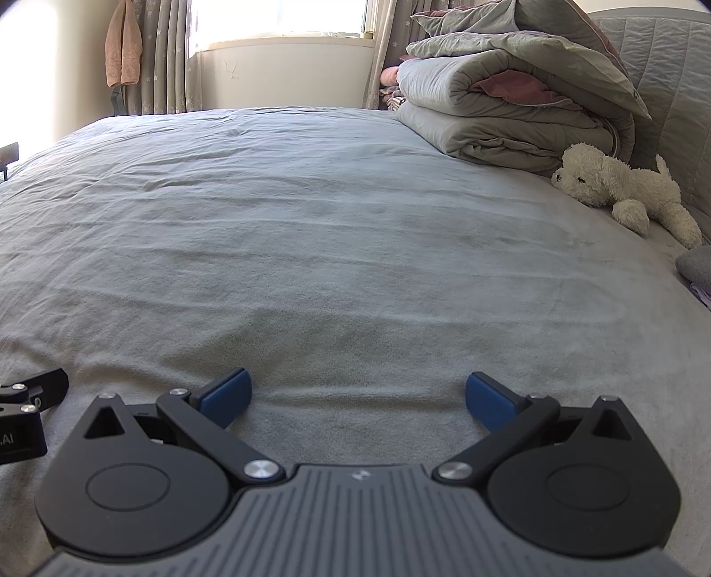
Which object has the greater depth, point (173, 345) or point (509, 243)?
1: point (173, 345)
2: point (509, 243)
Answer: 2: point (509, 243)
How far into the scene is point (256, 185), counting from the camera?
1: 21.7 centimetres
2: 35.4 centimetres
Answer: 2: 35.4 centimetres
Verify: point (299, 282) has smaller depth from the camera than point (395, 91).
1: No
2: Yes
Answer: 2: Yes
